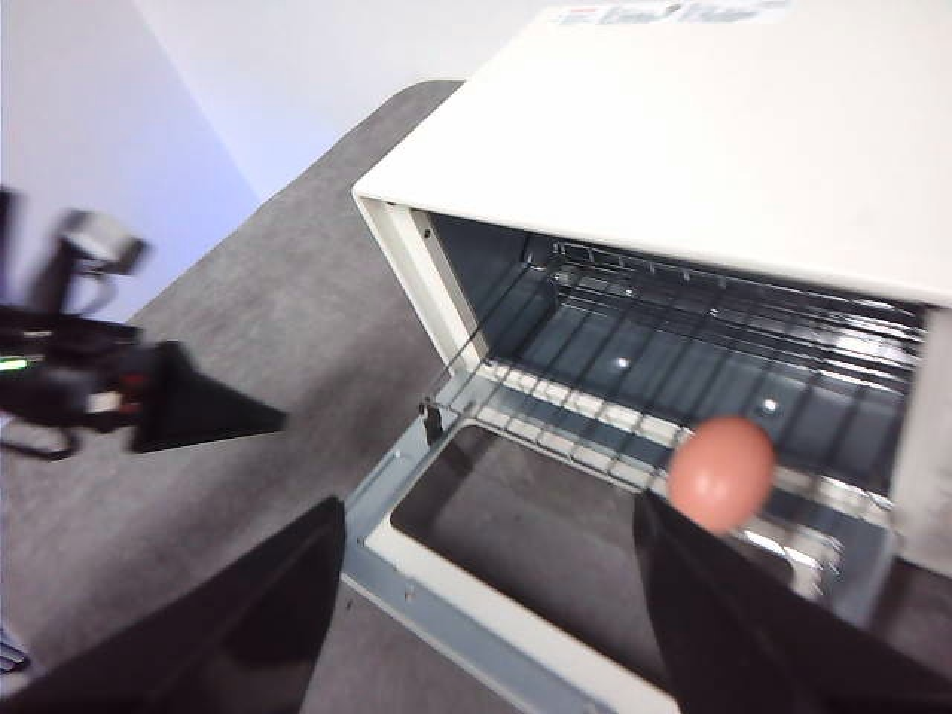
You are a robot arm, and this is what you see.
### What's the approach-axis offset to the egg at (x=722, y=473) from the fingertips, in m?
about 0.176 metres

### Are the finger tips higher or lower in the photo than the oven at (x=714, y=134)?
lower

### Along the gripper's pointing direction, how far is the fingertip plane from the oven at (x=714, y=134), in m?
about 0.209 metres

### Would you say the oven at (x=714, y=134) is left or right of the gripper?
right

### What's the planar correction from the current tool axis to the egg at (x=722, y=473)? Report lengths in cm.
11.2 centimetres right; 9.8 centimetres down

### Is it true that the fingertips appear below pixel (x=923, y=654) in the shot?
no

